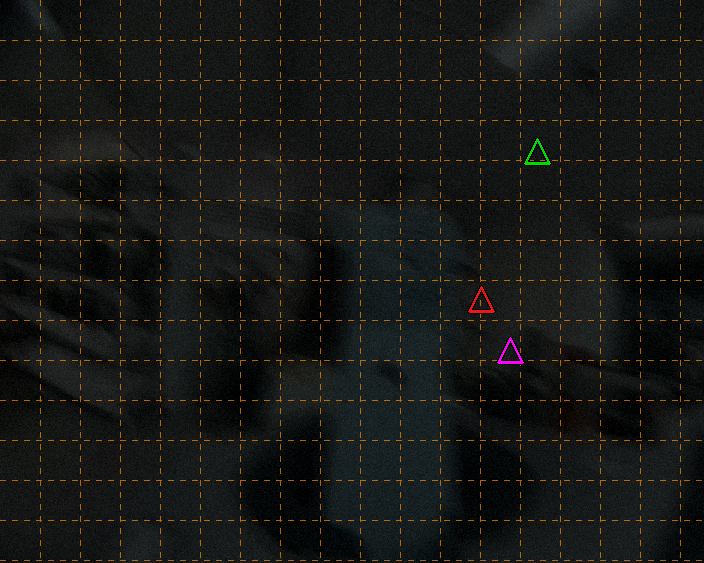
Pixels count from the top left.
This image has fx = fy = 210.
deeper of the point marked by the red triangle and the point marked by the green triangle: point marked by the red triangle
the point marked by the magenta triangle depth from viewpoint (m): 2.14
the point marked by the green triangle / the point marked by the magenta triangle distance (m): 2.37
